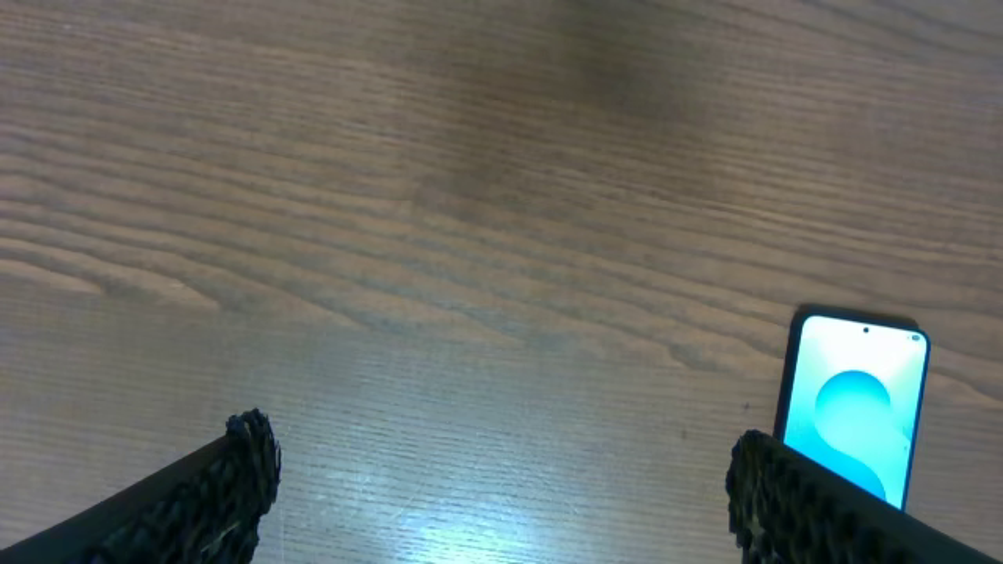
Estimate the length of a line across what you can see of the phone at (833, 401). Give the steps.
Physical span: about 7.6 cm
Edges: (781, 393), (919, 416)
Span in pixels = sqrt((919 - 781)^2 + (416 - 393)^2) = 140 px
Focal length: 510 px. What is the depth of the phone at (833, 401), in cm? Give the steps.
Depth = focal length * physical span / span in pixels = 510 * 7.6 / 140 = 27.7 cm
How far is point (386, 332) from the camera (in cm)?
27.0
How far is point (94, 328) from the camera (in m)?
0.262
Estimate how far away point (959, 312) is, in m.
0.288
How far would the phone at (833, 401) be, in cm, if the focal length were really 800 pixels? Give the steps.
Depth = focal length * physical span / span in pixels = 800 * 7.6 / 140 = 43.4 cm
